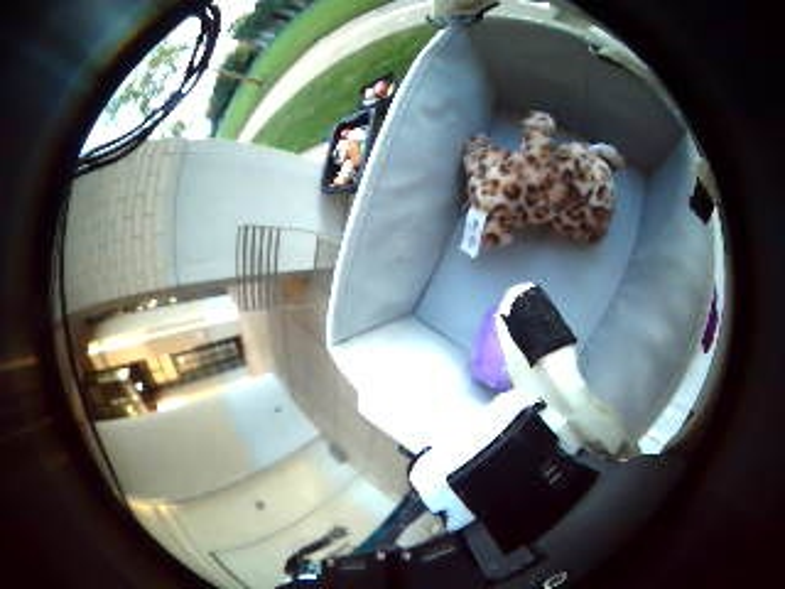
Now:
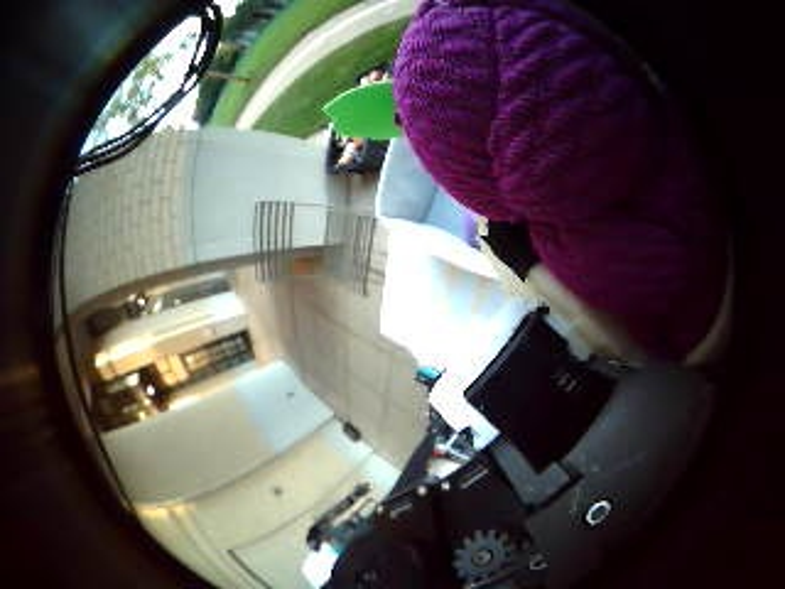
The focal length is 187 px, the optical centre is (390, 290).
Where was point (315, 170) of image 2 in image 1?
[309, 190]
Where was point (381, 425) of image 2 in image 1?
[367, 450]
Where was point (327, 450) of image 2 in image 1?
[312, 469]
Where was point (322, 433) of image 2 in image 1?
[307, 452]
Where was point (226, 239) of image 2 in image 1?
[209, 262]
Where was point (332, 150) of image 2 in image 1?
[329, 168]
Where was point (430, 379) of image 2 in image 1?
[412, 454]
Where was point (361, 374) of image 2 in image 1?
[349, 400]
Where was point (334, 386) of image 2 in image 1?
[322, 406]
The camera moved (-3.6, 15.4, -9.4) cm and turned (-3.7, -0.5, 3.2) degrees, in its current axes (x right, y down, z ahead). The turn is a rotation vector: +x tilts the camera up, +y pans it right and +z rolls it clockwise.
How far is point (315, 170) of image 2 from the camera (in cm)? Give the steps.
In image 1: (309, 190)
Lens distortion: too large to triangulate
Depth ≈ 117.6 cm
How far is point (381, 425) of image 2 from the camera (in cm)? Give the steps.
In image 1: (367, 450)
Lens distortion: too large to triangulate
Depth ≈ 207.4 cm
